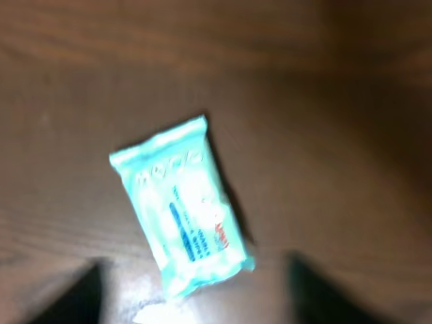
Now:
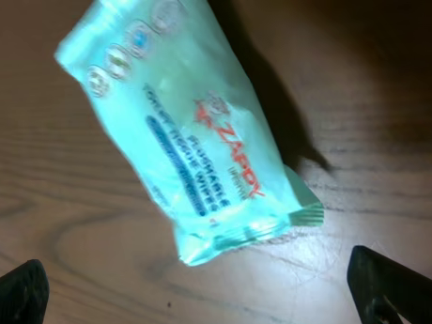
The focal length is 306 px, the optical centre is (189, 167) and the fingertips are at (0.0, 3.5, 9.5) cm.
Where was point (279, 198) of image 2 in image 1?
[238, 252]
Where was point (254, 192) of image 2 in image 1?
[225, 248]
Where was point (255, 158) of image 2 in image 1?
[228, 231]
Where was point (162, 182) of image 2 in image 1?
[169, 241]
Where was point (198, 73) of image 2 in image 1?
[206, 185]
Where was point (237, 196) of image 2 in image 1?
[215, 250]
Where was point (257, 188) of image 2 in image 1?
[227, 246]
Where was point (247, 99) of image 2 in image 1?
[228, 202]
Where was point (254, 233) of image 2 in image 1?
[215, 276]
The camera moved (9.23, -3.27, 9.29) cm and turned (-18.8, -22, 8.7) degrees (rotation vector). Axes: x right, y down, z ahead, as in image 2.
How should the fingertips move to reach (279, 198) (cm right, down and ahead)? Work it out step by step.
Same point in image 1: (238, 252)
Lens distortion: small
Without the rotation = (238, 252) rotated by (18.8, 22, -8.7) degrees = (376, 134)
Shift in x = 376 - 279 = 97 px
Pixels from centre = 376 - 189 = 187 px
Depth = (focal length · move right - pixels from centre · move ahead) / shift = (306 · 9.23 - 187 · 9.29) / 97 = (2824.38 - 1737.23) / 97 = 1087.15 / 97 = 11.2 cm
Right of the camera = (x - centre x) · depth / focal length = (279 - 189) · 11.2 / 306 = 3.3 cm
Down from the camera = (y - centre y) · depth / focal length = (198 - 167) · 11.2 / 306 = 1.1 cm
From the fingertips = (right, down, depth) - fingertips = (3.3, 1.1, 11.2) - (0.0, 3.5, 9.5) = (3.3, -2.4, 1.7) cm
Between the fingers? no
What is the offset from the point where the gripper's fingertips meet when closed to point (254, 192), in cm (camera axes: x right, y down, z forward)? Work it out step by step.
Same point in image 1: (225, 248)
Lens distortion: small
Without the rotation = (225, 248) rotated by (18.8, 22, -8.7) degrees = (360, 132)
Shift in x = 360 - 254 = 106 px
Pixels from centre = 360 - 189 = 171 px
Depth = (focal length · move right - pixels from centre · move ahead) / shift = (306 · 9.23 - 171 · 9.29) / 106 = (2824.38 - 1588.59) / 106 = 1235.79 / 106 = 11.7 cm
Right of the camera = (x - centre x) · depth / focal length = (254 - 189) · 11.7 / 306 = 2.5 cm
Down from the camera = (y - centre y) · depth / focal length = (192 - 167) · 11.7 / 306 = 1.0 cm
From the fingertips = (right, down, depth) - fingertips = (2.5, 1.0, 11.7) - (0.0, 3.5, 9.5) = (2.5, -2.5, 2.2) cm
Between the fingers? no
